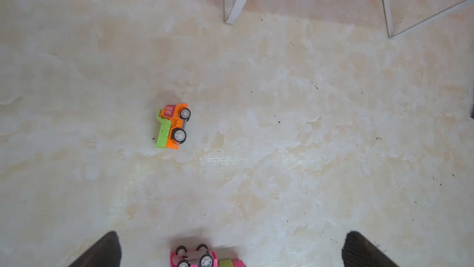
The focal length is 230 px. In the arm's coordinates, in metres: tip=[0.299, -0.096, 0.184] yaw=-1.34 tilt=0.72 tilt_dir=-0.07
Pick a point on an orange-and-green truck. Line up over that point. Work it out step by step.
Orange-and-green truck: at (172, 126)
Going straight down, the gripper lands at: (191, 193)
Gap right in the image: about -0.023 m
Gap up in the image: about 0.066 m
Image right, in the arm's axes = (cos(yaw), sin(yaw)) = (cos(-1.34), sin(-1.34)) = (0.229, -0.973)
Image up, in the arm's axes = (-sin(yaw), cos(yaw)) = (0.973, 0.229)
Move = gap right * image right + gap up * image up = -0.023 * (0.229, -0.973) + 0.066 * (0.973, 0.229) = (0.059, 0.037) m
New position = tip + move = (0.299, -0.096) + (0.059, 0.037) = (0.358, -0.059) m
Distance to move = sqrt(0.059^2 + 0.037^2) = 0.070 m
Already lined up (within 0.02 m)? 0.070 >= 0.02, so no
